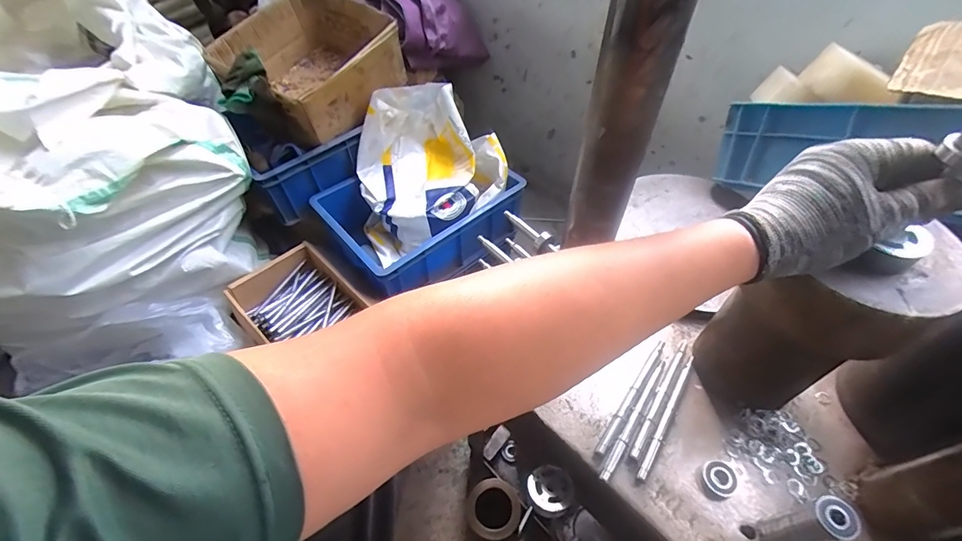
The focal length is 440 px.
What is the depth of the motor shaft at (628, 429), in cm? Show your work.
Opposite edges: (661, 374), (601, 478)
Real span ≈ 13.2 cm
Span in pixels = √((661 - 601)² + (478 - 374)²) = 120 px
Distance from the camera = focal length × real span / span in pixels = 440 × 13.2 / 120 = 48.4 cm
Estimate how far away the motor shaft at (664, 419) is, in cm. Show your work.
Opposite edges: (689, 355), (641, 483)
Real span ≈ 15.2 cm
Span in pixels = √((689 - 641)² + (483 - 355)²) = 137 px
Distance from the camera = focal length × real span / span in pixels = 440 × 15.2 / 137 = 48.8 cm
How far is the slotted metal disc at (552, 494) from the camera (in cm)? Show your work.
Opposite edges: (550, 464), (550, 519)
Real span ≈ 6.3 cm
Span in pixels = 519 - 464 = 55 px
Distance from the camera = focal length × real span / span in pixels = 440 × 6.3 / 55 = 50.4 cm
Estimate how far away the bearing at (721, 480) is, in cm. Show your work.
Opposite edges: (718, 460), (718, 500)
Real span ≈ 4.1 cm
Span in pixels = 500 - 460 = 40 px
Distance from the camera = focal length × real span / span in pixels = 440 × 4.1 / 40 = 45.1 cm
